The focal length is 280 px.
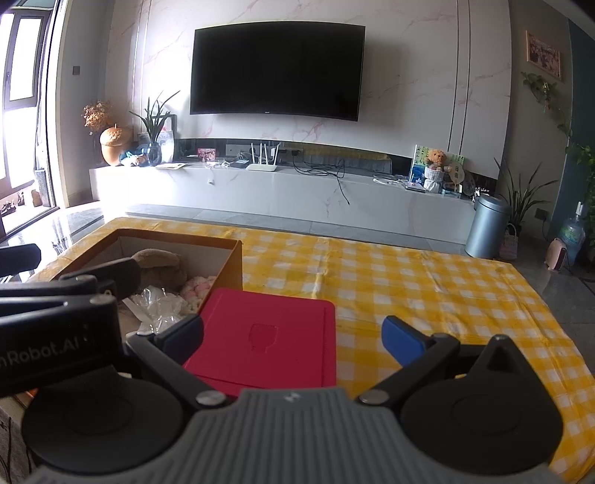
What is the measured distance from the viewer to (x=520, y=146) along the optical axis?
1.528 m

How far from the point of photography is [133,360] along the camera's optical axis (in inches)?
2.80

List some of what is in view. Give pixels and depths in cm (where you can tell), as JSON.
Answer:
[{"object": "open cardboard box", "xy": [223, 268]}, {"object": "crumpled clear plastic bag", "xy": [160, 309]}, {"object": "yellow checked tablecloth", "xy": [409, 283], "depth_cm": 50.1}, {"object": "red lid", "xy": [267, 335], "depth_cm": 21.4}, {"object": "brown plush toy", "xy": [160, 264], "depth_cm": 31.0}]

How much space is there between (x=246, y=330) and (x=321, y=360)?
0.215 ft

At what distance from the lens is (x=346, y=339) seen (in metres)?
0.367

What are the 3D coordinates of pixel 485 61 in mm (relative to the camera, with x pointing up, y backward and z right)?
(1382, -1298, 1384)

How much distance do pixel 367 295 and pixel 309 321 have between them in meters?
0.253

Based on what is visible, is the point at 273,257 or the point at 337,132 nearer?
the point at 273,257

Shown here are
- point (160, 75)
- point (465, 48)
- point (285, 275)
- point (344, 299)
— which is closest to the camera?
point (344, 299)

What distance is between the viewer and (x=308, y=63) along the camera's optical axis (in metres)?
1.501

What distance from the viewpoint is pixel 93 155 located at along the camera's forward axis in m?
1.968

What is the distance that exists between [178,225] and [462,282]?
2.254 ft

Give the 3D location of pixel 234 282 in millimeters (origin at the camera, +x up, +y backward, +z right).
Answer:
(-38, -344, -75)

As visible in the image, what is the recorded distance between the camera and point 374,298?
0.455 meters

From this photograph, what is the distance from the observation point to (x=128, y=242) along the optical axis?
378 mm

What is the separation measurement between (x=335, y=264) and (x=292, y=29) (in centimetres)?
170.8

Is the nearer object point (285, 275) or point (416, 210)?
point (285, 275)

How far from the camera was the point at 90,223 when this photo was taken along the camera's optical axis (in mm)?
1630
